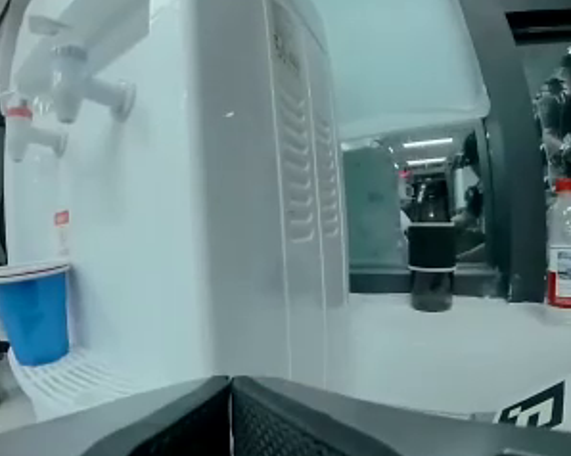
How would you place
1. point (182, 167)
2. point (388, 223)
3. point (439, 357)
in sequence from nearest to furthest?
point (182, 167)
point (439, 357)
point (388, 223)

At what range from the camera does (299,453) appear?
0.067 m

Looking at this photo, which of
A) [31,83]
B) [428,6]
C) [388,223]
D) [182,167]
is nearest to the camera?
[182,167]

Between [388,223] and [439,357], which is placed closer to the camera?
[439,357]

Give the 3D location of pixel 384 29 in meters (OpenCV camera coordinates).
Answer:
(0.280, -0.524, 0.695)

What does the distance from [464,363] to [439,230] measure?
240 millimetres

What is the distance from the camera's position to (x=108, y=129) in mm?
182

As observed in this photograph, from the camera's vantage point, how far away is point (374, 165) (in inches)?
38.07

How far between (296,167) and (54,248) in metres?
0.235

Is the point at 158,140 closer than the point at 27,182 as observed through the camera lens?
Yes

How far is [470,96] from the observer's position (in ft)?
2.058

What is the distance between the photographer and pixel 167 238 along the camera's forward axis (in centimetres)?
11.7

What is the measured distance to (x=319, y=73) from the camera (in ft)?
0.970

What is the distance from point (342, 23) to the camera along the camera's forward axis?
742 millimetres

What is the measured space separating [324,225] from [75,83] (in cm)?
22.8

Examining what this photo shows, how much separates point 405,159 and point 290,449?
0.822 meters

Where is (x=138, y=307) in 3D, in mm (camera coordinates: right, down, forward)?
(-96, 54, 171)

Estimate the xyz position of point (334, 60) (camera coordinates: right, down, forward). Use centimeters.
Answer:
(14.9, -46.7, 76.3)

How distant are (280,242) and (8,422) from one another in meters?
1.138

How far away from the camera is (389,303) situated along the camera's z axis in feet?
2.026

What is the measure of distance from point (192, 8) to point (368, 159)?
92.4cm

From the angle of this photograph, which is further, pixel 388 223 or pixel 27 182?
pixel 388 223

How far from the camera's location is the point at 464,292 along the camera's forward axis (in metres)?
0.596
